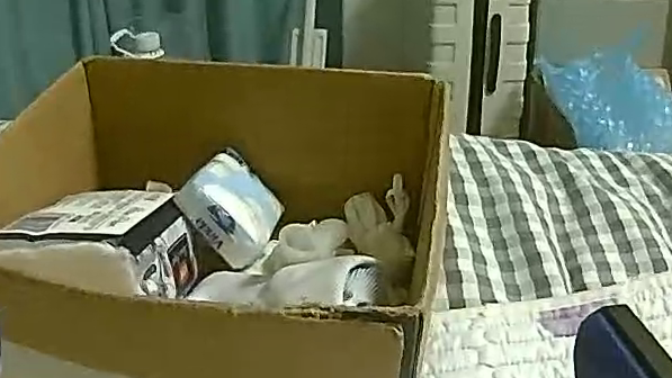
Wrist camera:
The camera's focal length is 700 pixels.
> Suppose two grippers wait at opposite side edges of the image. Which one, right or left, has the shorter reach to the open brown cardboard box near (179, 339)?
left
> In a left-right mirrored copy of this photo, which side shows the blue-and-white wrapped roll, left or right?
right
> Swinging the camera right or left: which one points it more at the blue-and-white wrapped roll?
left
